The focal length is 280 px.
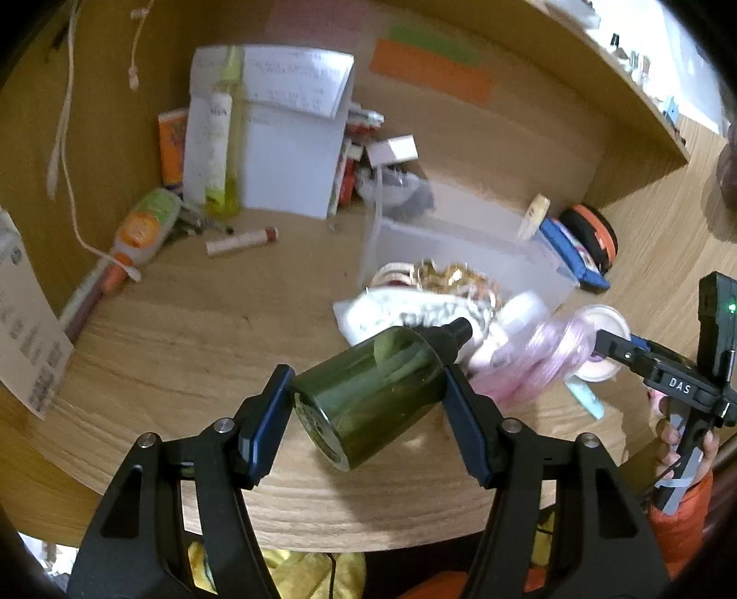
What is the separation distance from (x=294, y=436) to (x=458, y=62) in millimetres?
532

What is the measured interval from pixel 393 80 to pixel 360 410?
0.461 meters

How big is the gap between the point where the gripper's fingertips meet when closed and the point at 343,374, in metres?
0.039

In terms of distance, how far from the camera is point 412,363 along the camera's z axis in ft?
0.337

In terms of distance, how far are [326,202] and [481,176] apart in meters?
0.308

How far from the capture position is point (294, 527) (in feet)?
0.392

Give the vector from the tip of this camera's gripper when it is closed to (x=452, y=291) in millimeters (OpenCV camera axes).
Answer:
(58, -40, 62)

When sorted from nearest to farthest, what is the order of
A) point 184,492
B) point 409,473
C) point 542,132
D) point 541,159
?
point 184,492, point 409,473, point 542,132, point 541,159

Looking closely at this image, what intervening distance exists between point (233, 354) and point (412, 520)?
171mm

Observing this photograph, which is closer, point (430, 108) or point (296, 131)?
point (296, 131)

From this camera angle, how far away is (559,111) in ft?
1.183

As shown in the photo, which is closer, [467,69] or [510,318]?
[510,318]

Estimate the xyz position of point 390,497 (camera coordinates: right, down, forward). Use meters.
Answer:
(0.013, 0.124, 0.146)

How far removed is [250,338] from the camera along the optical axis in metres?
0.209

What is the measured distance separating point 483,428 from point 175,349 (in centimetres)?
21.2

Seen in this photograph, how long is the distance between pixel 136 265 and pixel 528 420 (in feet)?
1.323

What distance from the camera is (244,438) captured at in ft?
0.220

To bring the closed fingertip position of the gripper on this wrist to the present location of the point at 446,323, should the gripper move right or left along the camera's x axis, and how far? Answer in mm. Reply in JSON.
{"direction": "right", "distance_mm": 48}

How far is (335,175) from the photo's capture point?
35.0 centimetres

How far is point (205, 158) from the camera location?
272 mm

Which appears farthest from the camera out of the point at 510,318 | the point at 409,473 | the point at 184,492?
the point at 510,318

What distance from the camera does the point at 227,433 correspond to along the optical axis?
0.068 meters

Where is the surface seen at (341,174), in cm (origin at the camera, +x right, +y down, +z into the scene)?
(-3.7, -16.6, 35.1)

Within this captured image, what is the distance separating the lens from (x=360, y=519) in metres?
0.132

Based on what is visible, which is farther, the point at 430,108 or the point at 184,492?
the point at 430,108

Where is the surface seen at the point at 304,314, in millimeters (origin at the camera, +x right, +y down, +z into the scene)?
(-56, 12, 241)

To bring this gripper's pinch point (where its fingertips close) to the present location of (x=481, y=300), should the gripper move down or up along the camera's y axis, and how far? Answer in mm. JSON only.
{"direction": "up", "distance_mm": 34}
